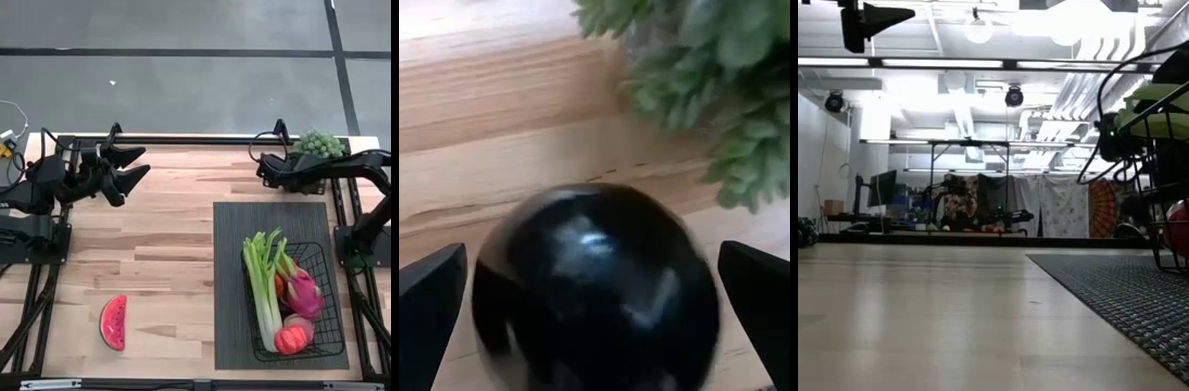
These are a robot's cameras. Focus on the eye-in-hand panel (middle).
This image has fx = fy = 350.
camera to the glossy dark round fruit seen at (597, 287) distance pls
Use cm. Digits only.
7.7
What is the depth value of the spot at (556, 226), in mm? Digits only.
83
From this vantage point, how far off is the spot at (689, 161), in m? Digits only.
0.145
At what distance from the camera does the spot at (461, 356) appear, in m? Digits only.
0.113
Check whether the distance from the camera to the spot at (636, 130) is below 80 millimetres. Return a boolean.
false
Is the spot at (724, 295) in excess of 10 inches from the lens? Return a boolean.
false
